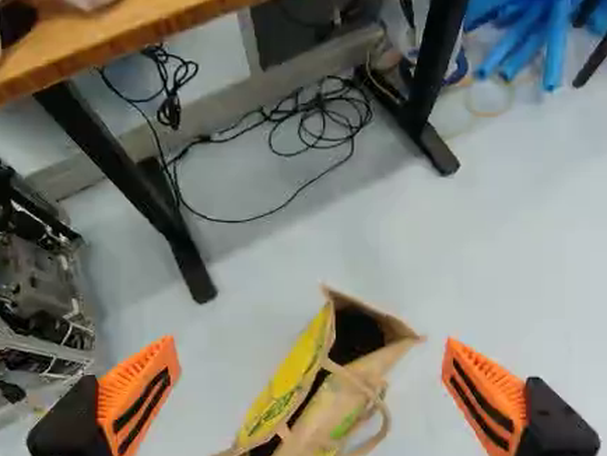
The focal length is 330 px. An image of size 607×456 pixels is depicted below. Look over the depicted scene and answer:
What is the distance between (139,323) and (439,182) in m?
1.014

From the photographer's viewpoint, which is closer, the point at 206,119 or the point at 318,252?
the point at 318,252

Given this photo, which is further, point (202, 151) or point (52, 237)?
point (202, 151)

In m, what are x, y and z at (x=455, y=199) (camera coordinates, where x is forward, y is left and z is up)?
(1.074, -0.477, 0.086)

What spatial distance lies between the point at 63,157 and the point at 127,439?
4.094 ft

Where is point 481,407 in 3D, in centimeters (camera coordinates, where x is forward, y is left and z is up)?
(13.2, -7.6, -7.6)

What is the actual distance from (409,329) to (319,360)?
168mm

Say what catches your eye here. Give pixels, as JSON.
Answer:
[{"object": "tan-and-yellow shopping bag", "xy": [284, 386]}, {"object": "loop handle", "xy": [378, 434]}]

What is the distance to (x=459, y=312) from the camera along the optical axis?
0.888 metres

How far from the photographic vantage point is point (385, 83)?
1.297 m

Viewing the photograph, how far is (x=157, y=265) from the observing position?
3.374 ft

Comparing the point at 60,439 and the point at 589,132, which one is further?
the point at 589,132

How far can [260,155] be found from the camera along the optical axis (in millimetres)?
1224

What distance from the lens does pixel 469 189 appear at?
1089 millimetres

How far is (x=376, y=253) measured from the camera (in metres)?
0.996

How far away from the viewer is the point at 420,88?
42.97 inches

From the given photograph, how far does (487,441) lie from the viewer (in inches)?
4.99

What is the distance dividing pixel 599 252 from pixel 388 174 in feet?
2.141
